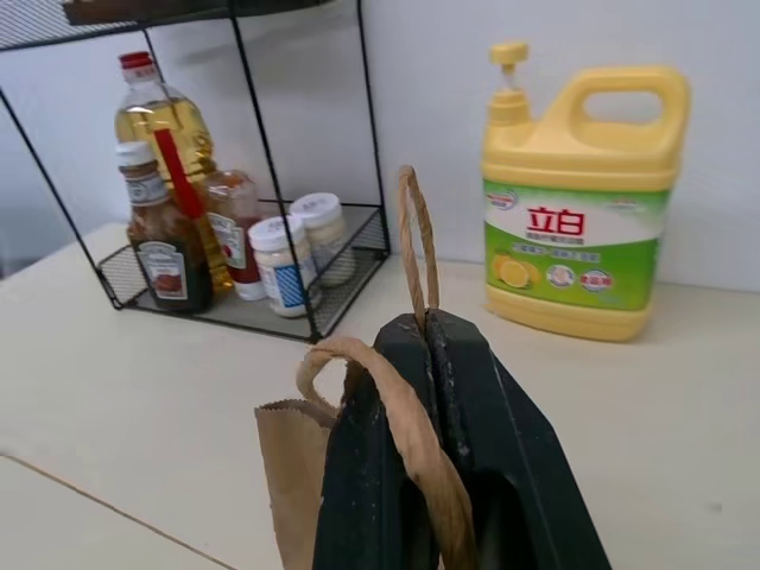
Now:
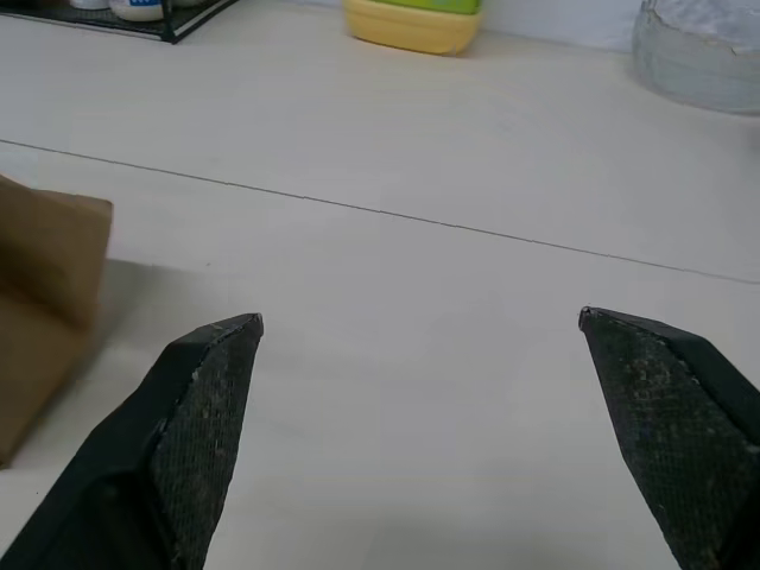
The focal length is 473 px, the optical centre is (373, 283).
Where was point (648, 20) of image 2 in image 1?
out of view
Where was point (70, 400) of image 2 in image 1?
out of view
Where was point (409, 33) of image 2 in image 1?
[567, 324]
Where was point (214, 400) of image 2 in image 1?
on the gripper
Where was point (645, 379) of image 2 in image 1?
on the gripper
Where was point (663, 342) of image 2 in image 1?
on the gripper
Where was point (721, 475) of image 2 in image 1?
on the gripper
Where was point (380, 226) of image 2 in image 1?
out of view
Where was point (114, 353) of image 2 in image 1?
out of view
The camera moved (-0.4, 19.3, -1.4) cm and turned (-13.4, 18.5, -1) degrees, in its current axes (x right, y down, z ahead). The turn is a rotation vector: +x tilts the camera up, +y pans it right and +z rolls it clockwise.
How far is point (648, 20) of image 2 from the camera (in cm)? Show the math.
In image 1: out of view, so can't triangulate
Depth by eye ≈ 50.3 cm
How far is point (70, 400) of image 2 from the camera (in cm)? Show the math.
In image 1: out of view, so can't triangulate
Depth by eye ≈ 18.3 cm
